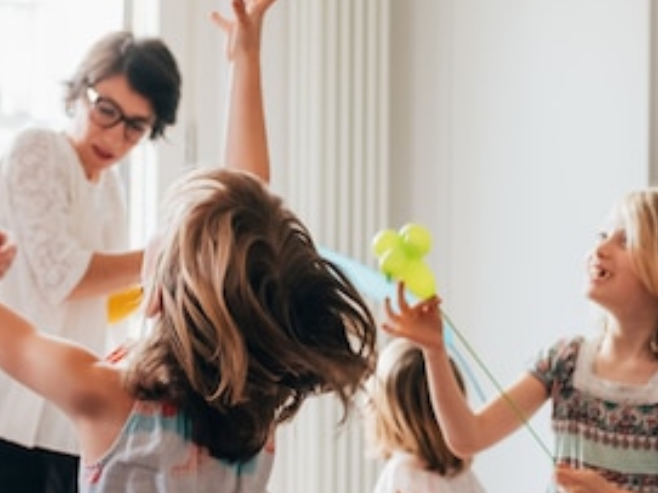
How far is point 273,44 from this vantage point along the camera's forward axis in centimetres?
413

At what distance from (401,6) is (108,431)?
2.63 meters

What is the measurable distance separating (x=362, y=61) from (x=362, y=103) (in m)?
0.11

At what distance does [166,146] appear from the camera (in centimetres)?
396

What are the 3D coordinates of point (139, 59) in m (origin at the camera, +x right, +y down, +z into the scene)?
(-0.34, -0.34, 2.92)

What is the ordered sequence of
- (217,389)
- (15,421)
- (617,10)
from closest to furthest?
(217,389) → (15,421) → (617,10)

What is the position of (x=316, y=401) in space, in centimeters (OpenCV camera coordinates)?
(-3, 39, 407)

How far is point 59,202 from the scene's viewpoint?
2.89 meters

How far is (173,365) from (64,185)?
106 cm

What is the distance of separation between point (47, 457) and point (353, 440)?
143 centimetres

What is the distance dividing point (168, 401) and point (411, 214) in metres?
2.45

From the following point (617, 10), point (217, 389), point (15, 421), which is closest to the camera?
point (217, 389)

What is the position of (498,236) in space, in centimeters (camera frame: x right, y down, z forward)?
(43, -2, 412)

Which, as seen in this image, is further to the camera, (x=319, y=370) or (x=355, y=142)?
(x=355, y=142)

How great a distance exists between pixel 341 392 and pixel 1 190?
1.12 m

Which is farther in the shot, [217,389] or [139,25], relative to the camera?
[139,25]

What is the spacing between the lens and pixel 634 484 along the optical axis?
271cm

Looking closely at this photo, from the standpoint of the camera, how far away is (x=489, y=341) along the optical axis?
13.5ft

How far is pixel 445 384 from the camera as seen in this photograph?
2736mm

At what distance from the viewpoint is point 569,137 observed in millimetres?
3987

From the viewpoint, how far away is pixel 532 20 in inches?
161

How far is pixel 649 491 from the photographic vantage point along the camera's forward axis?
2705mm

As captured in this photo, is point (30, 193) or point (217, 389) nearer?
point (217, 389)
